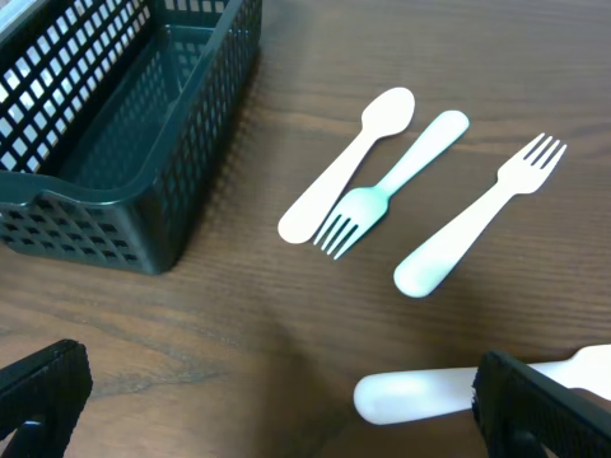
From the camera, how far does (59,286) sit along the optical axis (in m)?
0.226

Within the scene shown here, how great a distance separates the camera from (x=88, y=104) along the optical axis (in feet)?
0.978

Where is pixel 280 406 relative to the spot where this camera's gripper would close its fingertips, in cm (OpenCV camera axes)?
(-0.6, 4.9, 10.0)

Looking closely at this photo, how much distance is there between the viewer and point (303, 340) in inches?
8.41

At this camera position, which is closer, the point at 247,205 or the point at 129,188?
the point at 129,188

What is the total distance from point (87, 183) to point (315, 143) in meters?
0.160

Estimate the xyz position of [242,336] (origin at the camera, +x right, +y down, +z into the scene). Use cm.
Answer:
(-3.3, 5.6, 21.4)

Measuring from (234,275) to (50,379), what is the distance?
0.506 feet

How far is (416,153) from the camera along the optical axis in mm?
294

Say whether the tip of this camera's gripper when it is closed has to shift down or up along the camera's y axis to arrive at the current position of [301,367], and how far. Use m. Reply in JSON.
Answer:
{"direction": "down", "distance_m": 0.034}

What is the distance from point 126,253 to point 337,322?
117mm

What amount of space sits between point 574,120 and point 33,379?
372 mm

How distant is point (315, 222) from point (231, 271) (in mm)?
60

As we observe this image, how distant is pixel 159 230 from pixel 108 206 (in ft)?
0.146

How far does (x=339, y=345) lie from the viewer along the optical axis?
0.697 ft

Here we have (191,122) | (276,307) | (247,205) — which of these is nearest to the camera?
(191,122)

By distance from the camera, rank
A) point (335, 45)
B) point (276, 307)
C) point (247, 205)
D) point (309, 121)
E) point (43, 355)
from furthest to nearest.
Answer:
point (335, 45) > point (309, 121) > point (247, 205) > point (276, 307) > point (43, 355)

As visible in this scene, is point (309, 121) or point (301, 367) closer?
point (301, 367)

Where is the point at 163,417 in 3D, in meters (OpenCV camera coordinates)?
(-0.067, 0.089, 0.189)

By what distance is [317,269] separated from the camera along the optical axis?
23.9cm

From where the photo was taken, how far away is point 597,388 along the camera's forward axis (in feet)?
0.665

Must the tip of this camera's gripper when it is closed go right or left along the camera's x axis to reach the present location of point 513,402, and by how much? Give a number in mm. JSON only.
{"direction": "right", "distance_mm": 47}

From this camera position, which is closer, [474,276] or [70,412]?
[70,412]

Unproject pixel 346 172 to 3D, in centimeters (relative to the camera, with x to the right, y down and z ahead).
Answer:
(2.7, -3.8, 28.1)

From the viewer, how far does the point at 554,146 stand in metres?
0.303

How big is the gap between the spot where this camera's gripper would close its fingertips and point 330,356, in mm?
120

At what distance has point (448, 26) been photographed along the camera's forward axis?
0.402 meters
